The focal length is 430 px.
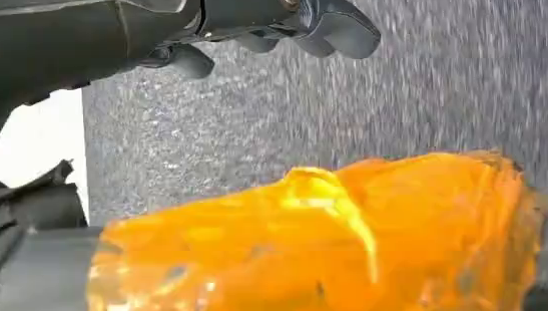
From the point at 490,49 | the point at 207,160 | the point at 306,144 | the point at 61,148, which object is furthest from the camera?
the point at 61,148

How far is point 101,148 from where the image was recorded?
1.000m

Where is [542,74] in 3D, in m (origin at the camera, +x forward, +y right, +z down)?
(0.435, 0.269, -0.081)

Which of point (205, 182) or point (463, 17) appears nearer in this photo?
point (463, 17)

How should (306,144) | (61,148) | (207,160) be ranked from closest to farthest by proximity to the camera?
(306,144) < (207,160) < (61,148)

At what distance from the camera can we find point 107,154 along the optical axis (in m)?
0.983

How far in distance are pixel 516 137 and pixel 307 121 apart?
27.0 centimetres

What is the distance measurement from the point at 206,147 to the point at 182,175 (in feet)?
0.286

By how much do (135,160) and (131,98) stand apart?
0.129 m

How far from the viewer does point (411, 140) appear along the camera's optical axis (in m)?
0.526

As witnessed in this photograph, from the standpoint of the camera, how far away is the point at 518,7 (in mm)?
444

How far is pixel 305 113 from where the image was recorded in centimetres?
62.4

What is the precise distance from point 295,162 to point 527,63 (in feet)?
1.048

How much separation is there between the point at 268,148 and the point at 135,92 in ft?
1.237

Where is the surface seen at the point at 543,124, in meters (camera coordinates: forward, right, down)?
(0.436, 0.271, -0.031)

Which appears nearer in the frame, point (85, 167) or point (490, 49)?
point (490, 49)

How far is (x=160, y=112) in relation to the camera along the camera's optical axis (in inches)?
33.24

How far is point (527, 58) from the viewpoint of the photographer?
0.442m

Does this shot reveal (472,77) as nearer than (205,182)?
Yes

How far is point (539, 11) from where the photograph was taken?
433mm

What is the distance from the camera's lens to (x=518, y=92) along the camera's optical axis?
0.449 m

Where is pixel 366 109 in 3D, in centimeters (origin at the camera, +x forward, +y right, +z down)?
(56.2, 11.9, -5.9)

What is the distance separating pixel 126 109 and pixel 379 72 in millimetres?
584
